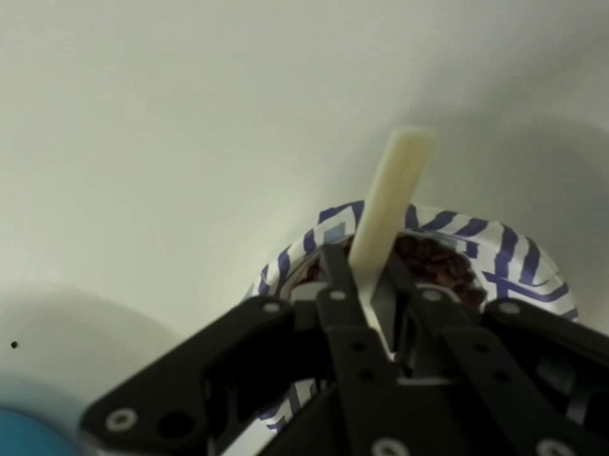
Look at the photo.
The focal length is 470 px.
**Estimate depth: the spoon handle located at (393, 190). No need to be exact.**
14 cm.

**depth of point (548, 23)
No need to be exact.**
18 cm.

**So how far away from us is the bowl located at (515, 259) in this picture? No need to be exact.**
18 cm.

**How much distance separates the camera from point (500, 100)? No need to be exact.**
19 cm.

**closer one? point (344, 398) / point (108, 204)**
Point (344, 398).

